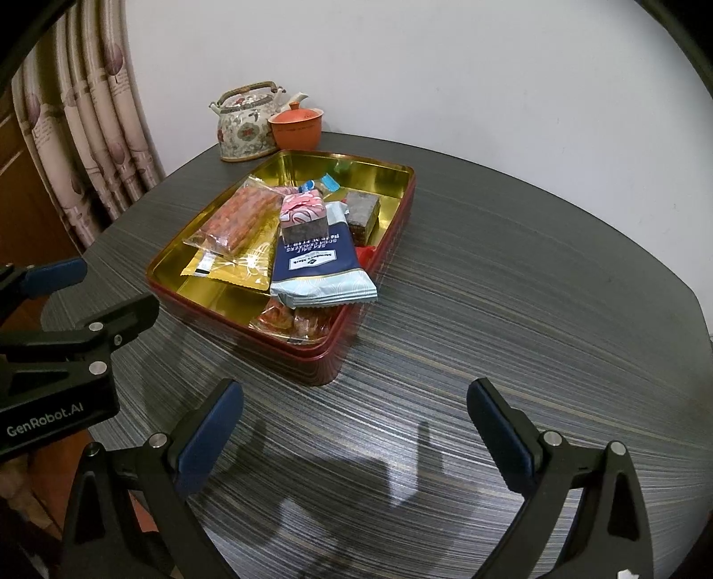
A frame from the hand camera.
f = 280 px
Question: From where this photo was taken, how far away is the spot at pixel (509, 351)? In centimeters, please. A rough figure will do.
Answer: That's 20 cm.

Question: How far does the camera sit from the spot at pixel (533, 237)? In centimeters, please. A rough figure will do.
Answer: The camera is 29 cm from the spot at pixel (533, 237).

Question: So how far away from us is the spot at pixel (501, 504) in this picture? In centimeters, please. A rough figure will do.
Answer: Depth: 13 cm.

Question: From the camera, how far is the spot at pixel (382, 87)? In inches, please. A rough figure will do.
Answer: Roughly 14 in from the viewpoint.

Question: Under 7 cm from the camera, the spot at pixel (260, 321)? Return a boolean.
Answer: False

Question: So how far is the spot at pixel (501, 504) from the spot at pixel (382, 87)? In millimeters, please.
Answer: Best guess: 561 mm.

